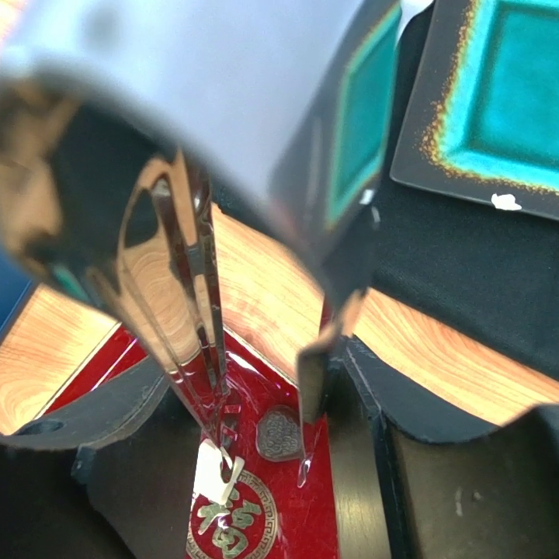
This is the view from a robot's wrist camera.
**Question:** In this photo, is the white cube at (x=213, y=473) on the right or the left side of the gripper? Return JSON.
**Answer:** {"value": "left"}

**Question:** Using the wrist camera's axes, express the position of the dark chocolate at (x=279, y=432) relative to the white cube at (x=213, y=473) as left/right, up/down and forward/back distances. Measure in cm. Roughly is fine. Positive means right and down and forward. Return JSON.
**Answer:** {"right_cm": 4, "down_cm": -2, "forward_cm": 0}

